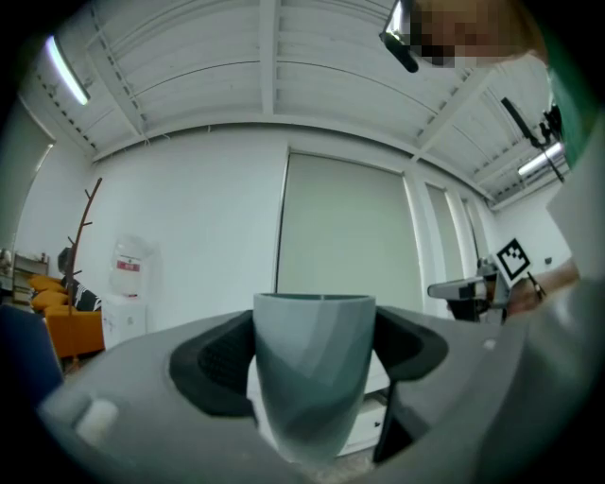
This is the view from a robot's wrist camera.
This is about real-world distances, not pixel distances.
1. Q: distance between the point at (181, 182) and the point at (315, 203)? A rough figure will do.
They're about 1.46 meters apart.
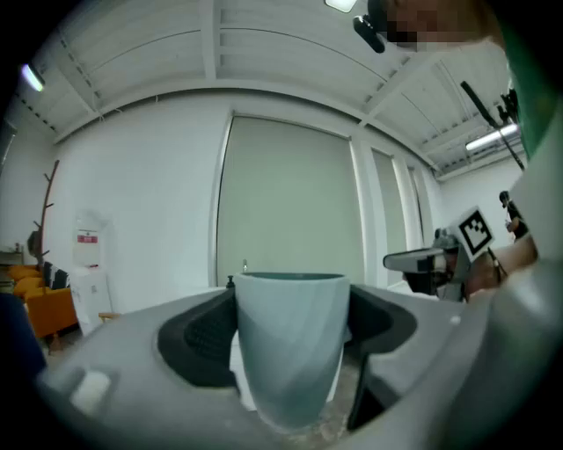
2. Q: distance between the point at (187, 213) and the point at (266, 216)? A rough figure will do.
They're about 0.69 meters apart.
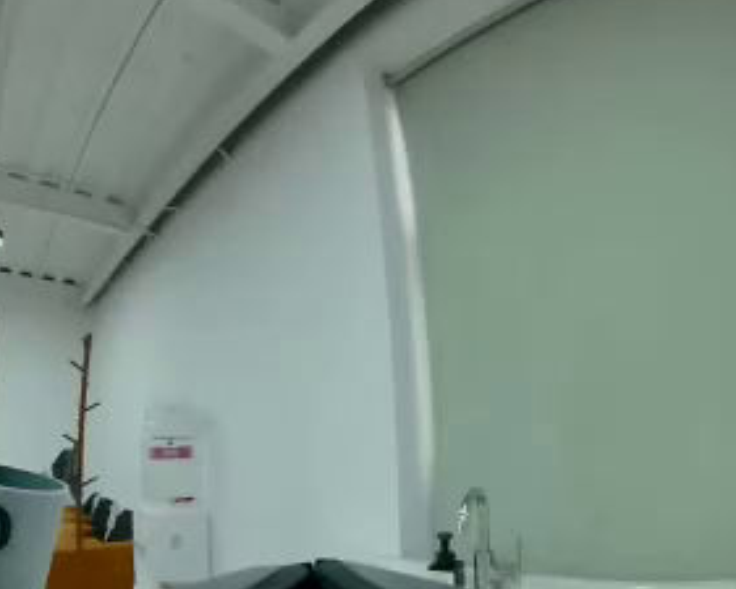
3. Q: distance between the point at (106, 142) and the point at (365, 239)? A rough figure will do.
They're about 2.08 meters apart.
